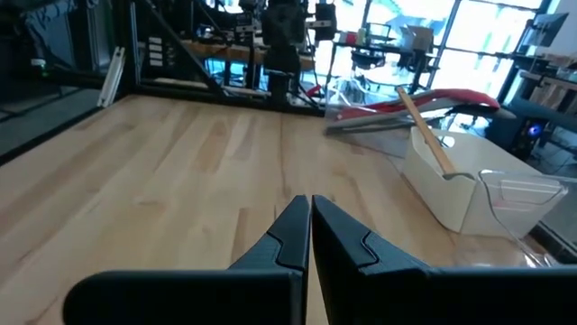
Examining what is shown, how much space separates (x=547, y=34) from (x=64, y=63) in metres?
5.005

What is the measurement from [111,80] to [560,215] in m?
0.821

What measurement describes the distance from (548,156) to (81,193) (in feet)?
13.452

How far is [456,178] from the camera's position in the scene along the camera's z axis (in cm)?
37.1

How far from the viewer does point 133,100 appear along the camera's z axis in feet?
2.223

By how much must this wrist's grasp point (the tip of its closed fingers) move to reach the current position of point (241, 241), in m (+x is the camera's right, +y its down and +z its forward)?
(-0.061, 0.069, 0.212)

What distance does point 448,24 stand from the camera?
4.156 meters

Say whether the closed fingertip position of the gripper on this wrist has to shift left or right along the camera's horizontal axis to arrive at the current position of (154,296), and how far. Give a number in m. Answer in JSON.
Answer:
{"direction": "left", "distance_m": 0.026}

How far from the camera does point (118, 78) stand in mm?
653

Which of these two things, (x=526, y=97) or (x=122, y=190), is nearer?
(x=122, y=190)

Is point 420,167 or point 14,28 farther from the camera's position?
point 14,28

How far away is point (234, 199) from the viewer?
15.19 inches

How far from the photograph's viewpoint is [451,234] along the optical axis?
0.385m

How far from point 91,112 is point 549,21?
511.1 cm

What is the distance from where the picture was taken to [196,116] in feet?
2.093

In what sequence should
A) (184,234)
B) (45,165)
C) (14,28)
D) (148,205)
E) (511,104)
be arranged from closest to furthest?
(184,234), (148,205), (45,165), (14,28), (511,104)

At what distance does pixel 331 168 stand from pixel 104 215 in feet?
1.111

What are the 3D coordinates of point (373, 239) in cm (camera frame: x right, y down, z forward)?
(2.1, 1.9, 7.1)

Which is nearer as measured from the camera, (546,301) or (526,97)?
(546,301)

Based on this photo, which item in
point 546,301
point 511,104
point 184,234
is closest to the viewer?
point 546,301

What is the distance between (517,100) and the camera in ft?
11.457

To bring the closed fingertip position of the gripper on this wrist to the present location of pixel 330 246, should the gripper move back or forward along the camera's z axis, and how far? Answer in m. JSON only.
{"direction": "back", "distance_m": 0.029}

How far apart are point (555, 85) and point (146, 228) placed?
428.5cm

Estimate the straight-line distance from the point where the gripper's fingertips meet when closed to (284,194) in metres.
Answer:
0.308

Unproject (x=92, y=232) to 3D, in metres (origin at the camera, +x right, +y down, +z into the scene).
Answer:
(-0.201, 0.074, 0.301)

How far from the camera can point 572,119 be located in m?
2.917

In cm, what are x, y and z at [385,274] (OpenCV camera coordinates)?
(1.8, 2.1, 5.4)
